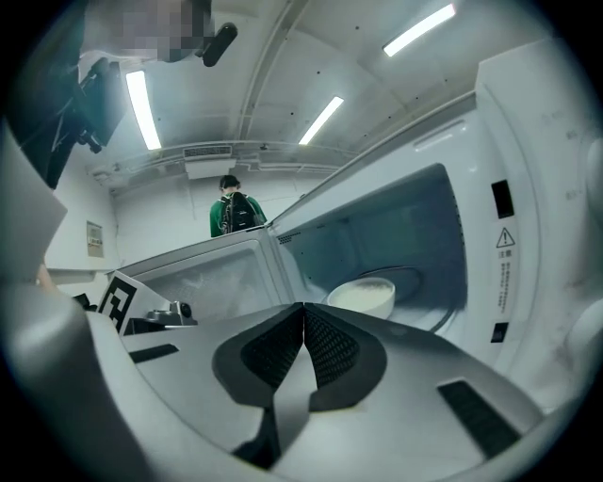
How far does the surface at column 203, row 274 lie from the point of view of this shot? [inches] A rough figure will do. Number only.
9

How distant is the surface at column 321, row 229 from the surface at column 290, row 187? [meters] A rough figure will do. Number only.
3.59

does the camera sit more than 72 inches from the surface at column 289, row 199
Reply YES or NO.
YES.

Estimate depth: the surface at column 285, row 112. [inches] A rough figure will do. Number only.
94

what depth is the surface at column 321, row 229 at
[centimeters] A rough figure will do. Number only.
37

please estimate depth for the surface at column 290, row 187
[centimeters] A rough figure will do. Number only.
370

